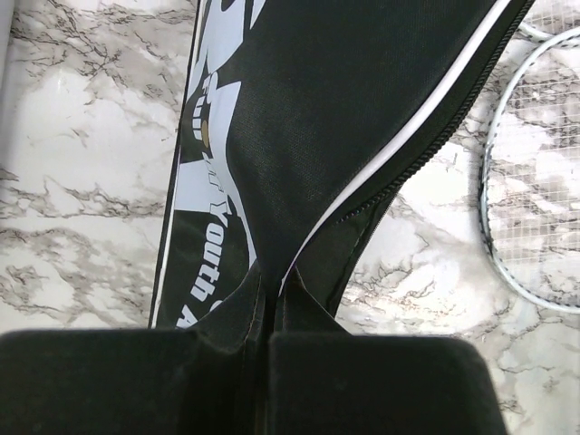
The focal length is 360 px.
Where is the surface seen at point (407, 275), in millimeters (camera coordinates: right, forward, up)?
(105, 325, -50)

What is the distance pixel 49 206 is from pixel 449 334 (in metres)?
0.381

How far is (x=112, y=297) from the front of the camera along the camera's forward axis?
318mm

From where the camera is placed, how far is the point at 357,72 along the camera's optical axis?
0.375 feet

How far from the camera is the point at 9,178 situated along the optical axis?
0.300 m

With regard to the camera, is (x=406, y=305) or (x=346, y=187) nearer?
(x=346, y=187)

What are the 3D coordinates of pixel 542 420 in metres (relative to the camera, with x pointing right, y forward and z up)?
(0.250, 0.351, -0.198)

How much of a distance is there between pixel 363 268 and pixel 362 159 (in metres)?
0.226

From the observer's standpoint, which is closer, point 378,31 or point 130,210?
point 378,31

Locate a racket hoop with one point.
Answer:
(535, 181)

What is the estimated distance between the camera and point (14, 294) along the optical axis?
1.031 ft

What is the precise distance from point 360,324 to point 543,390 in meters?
0.198

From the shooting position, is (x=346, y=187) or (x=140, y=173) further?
(x=140, y=173)

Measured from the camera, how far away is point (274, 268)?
12.5cm

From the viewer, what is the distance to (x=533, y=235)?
1.062 ft

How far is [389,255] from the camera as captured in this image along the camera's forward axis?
0.321 meters

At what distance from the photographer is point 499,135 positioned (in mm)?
310

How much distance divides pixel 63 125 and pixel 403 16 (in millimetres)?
296
